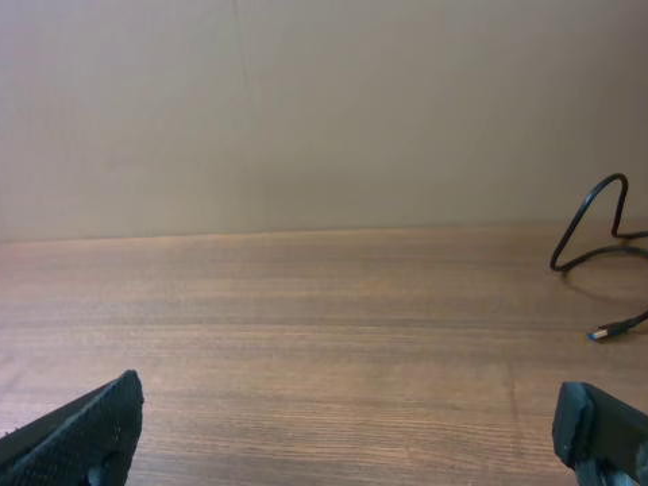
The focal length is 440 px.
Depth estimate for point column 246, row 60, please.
56.8 centimeters
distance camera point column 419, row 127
56.4 centimeters
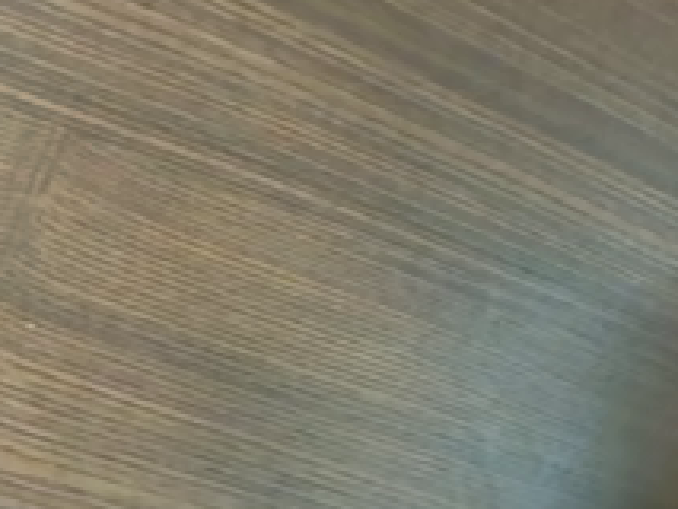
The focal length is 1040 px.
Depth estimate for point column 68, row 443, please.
28.0 centimeters
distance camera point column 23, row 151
26.1 centimeters
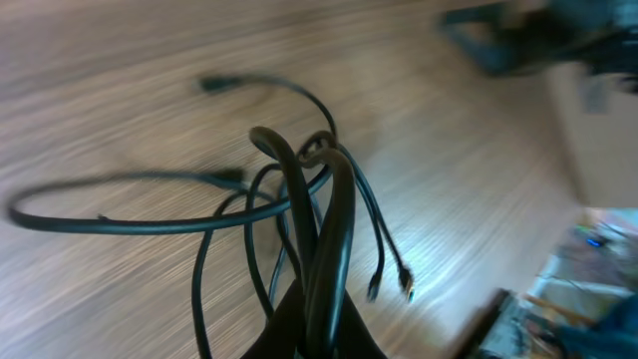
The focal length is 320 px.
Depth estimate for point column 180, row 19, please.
28.8 centimeters
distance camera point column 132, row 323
25.8 centimeters
